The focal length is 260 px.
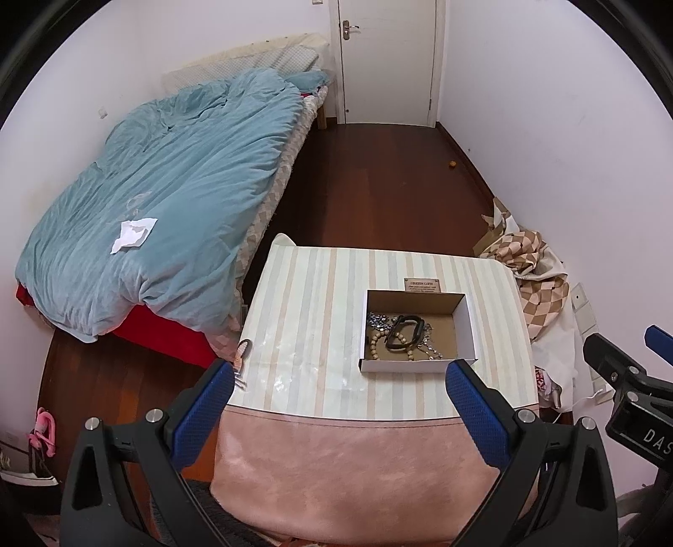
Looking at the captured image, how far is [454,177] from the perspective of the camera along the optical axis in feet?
4.948

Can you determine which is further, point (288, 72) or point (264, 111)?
point (288, 72)

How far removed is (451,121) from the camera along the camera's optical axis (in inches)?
66.72

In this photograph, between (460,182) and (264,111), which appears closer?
(264,111)

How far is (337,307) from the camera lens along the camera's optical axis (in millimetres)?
485

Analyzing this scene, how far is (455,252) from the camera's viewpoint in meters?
1.145

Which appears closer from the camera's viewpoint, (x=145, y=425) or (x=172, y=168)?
(x=145, y=425)

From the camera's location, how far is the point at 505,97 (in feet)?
2.874

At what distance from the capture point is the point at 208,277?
0.439 meters

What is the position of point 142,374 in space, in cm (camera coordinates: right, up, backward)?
(-84.1, -38.2, -82.6)

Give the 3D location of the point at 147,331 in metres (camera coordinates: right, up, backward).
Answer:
(-0.534, -0.129, -0.572)

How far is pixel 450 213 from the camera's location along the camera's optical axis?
4.278ft

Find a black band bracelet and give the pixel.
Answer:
(405, 333)

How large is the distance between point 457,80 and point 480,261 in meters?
1.833

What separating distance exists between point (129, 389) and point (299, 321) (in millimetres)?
975

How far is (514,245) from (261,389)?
35.44 inches

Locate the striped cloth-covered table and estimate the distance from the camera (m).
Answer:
(303, 320), 0.473 m

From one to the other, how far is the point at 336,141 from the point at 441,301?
1865 millimetres

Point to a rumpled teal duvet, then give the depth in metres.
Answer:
[168,202], 0.458 metres

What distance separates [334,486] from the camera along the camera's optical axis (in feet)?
0.998
